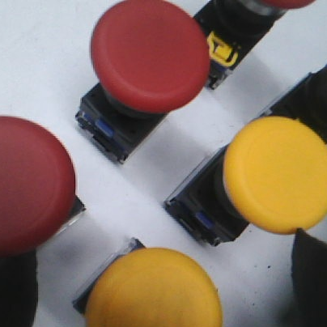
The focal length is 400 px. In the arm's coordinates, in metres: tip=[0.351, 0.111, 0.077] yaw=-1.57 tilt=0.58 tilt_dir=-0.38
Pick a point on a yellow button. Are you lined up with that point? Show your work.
Yellow button: at (151, 315)
Spot straight below the gripper: (163, 291)
Gap right in the image ≈ -0.005 m
Gap up in the image ≈ -0.006 m
Image right, in the arm's axes = (cos(yaw), sin(yaw)) = (cos(-1.57), sin(-1.57)) = (0.001, -1.000)
Image up, in the arm's axes = (-sin(yaw), cos(yaw)) = (1.000, 0.001)
Move = gap right × image right + gap up × image up = -0.005 × (0.001, -1.000) + (-0.006) × (1.000, 0.001) = (-0.006, 0.005) m
Target = tip + move = (0.351, 0.111) + (-0.006, 0.005) = (0.345, 0.116) m
Distance to move = √((-0.006)² + 0.005²) = 0.008 m
Lined up (within 0.02 m)? 0.008 < 0.02, so yes
